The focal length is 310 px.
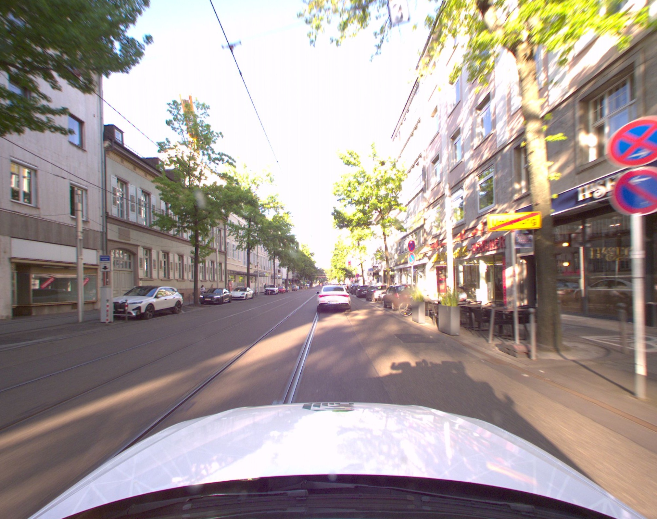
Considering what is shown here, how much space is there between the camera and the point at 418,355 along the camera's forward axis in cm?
655

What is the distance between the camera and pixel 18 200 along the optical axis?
14.9m

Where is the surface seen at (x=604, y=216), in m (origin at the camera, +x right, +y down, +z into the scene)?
(9.30, -1.39, 10.88)

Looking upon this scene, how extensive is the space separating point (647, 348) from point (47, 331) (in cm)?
1694

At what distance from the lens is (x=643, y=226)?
883 centimetres

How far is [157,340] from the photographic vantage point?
863 centimetres

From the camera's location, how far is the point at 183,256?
3161cm

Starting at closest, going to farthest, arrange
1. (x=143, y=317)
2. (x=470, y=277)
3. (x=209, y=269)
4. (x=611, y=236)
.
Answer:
(x=611, y=236) → (x=143, y=317) → (x=470, y=277) → (x=209, y=269)

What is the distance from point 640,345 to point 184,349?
9.86 meters

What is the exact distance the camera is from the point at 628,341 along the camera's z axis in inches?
271

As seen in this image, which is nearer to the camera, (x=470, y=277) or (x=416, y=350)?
(x=416, y=350)

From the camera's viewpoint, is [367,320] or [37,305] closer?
[367,320]

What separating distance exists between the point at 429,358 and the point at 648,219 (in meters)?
7.72

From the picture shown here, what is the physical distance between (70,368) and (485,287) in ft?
71.0

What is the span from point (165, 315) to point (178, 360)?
11518mm

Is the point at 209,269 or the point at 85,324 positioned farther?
the point at 209,269

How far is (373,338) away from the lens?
28.3ft

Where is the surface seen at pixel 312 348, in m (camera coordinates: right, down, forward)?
(-0.38, 2.06, 7.25)

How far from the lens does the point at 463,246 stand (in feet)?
65.4

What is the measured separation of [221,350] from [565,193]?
36.4 feet

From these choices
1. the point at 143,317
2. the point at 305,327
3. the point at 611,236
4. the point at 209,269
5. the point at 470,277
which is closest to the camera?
the point at 305,327

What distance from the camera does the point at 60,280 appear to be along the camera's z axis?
19.5m

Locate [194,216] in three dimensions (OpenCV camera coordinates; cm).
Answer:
(-1027, -320, 2424)
